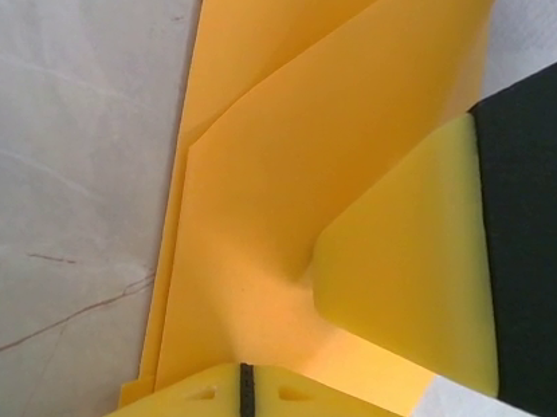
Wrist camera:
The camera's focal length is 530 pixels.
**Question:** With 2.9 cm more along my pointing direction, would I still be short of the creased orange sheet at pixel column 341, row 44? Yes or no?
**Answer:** yes

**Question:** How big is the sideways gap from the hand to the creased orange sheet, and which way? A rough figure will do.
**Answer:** right by 2 cm

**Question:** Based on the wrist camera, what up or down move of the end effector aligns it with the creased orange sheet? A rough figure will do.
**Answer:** up by 5 cm

